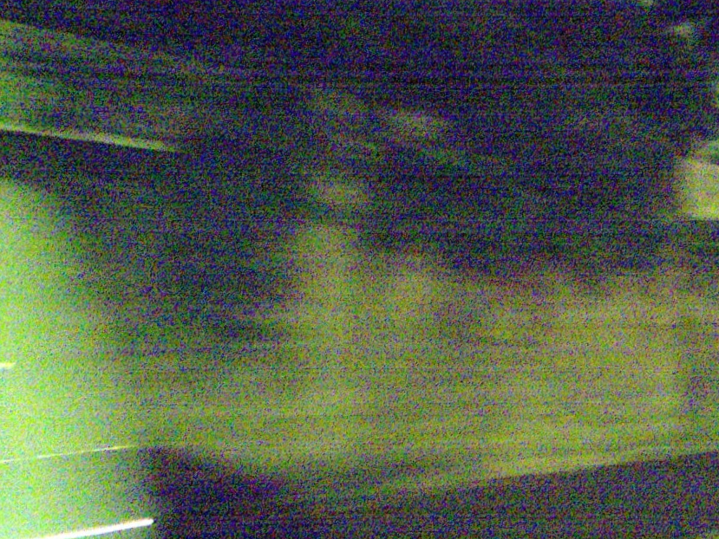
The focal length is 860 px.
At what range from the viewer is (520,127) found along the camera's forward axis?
303 inches

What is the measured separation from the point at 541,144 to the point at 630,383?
2742 mm

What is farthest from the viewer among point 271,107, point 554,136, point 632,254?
point 632,254

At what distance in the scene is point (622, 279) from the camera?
8307mm

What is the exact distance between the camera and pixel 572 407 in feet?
25.6

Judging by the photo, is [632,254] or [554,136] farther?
[632,254]

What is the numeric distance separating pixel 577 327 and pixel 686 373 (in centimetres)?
171

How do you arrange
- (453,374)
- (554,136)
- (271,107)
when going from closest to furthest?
(271,107) < (453,374) < (554,136)

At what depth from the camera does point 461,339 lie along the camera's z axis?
718cm

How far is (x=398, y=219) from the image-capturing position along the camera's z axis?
677 centimetres

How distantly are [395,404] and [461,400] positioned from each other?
2.22 ft

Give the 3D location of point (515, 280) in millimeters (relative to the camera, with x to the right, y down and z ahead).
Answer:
(1387, 89, 7540)

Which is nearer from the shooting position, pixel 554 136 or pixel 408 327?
pixel 408 327

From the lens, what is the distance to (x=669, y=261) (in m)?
8.60

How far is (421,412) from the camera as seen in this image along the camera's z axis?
6.92 meters

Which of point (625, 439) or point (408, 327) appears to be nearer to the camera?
point (408, 327)

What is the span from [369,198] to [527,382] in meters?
2.22

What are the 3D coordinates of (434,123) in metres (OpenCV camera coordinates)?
(0.65, -1.18, 7.29)

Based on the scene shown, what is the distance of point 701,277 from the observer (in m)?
8.86

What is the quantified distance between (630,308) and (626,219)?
0.93 m

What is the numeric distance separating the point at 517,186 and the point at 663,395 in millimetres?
2945

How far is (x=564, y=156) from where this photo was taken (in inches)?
290

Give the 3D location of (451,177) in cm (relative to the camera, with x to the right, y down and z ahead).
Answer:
(77, -73, 708)
